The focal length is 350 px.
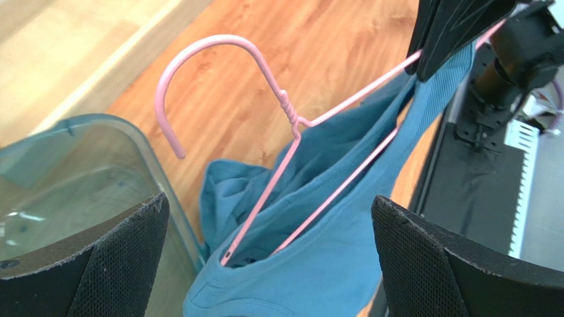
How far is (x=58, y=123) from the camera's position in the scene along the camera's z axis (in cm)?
39.6

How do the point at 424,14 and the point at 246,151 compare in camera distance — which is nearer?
the point at 424,14

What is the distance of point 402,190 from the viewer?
481 mm

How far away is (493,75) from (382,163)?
0.320 meters

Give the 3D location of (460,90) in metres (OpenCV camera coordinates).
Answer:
(0.282, -0.108, 0.552)

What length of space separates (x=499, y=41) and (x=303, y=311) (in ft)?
1.343

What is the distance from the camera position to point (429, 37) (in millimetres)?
241

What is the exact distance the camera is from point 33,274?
6.4cm

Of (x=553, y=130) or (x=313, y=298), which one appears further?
(x=553, y=130)

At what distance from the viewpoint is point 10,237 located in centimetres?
41.9

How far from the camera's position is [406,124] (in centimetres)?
27.4

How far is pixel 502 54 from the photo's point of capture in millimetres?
445

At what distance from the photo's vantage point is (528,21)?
422 mm

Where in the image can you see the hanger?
[288,113]

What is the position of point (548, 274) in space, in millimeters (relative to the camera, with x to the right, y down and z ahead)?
(57, 25, 74)

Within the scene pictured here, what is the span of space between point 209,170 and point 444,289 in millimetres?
372

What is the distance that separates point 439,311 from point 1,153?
465 mm

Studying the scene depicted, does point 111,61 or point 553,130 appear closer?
point 111,61
